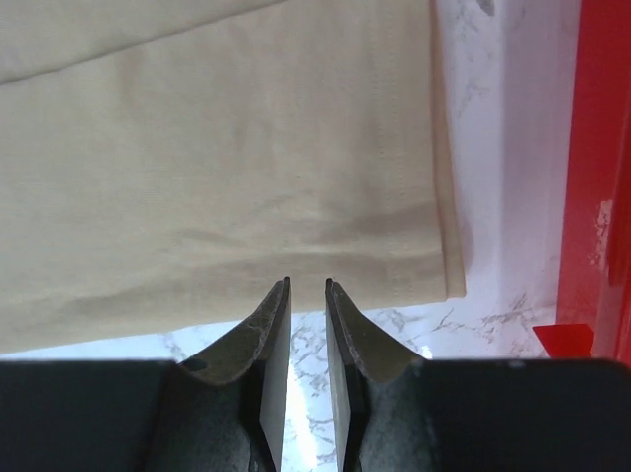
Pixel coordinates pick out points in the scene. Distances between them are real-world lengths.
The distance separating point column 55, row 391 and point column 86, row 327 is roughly 230 millimeters.
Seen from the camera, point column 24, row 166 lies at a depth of 190 millimeters.
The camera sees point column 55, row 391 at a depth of 33 millimeters.
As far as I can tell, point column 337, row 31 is 153 millimeters from the camera.
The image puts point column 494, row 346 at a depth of 205 millimeters.
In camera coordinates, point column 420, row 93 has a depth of 159 millimeters.
